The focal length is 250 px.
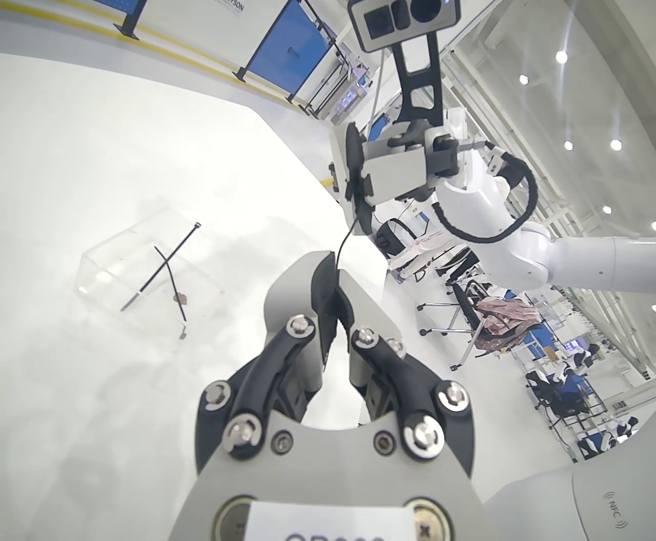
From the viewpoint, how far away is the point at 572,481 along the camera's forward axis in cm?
26.3

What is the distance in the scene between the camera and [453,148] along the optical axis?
13.8cm

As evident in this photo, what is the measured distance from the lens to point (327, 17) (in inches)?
134.45

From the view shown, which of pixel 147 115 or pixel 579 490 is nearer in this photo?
pixel 579 490

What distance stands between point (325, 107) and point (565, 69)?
3.568 metres

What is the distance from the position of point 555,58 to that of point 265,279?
4889mm

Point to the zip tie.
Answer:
[344,246]

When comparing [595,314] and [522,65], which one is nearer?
[522,65]

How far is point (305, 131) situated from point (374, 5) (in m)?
3.809

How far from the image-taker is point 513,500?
11.90 inches

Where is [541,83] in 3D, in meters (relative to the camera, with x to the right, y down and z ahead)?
(3.075, -2.762, 3.287)

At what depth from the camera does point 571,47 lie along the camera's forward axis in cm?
259.3

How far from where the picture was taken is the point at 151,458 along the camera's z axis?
0.484 feet

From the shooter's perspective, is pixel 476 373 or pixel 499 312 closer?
pixel 499 312

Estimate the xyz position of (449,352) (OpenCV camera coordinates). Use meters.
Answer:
(1.124, 0.796, 2.349)

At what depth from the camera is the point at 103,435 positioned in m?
0.138

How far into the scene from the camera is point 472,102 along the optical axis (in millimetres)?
4040

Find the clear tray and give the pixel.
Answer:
(103, 256)

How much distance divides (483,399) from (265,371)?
287.9 centimetres
